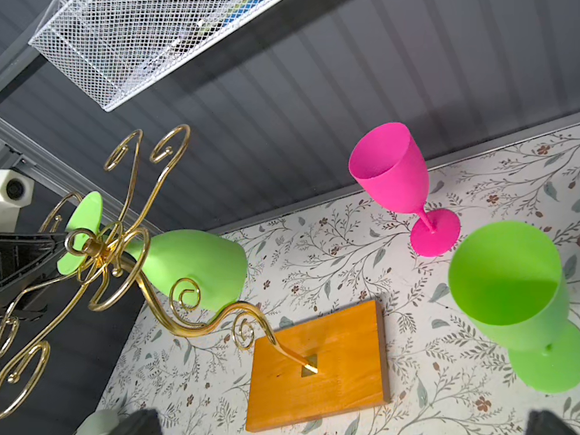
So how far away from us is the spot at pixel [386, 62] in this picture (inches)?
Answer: Approximately 21.0 in.
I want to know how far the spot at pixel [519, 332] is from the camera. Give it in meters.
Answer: Around 0.261 m.
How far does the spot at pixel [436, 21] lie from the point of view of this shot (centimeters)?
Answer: 47.1 cm or so.
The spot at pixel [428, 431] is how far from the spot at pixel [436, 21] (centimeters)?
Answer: I get 45.4 cm.
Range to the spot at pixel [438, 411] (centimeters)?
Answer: That's 41.3 cm.
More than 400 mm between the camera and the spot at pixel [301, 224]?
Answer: Yes
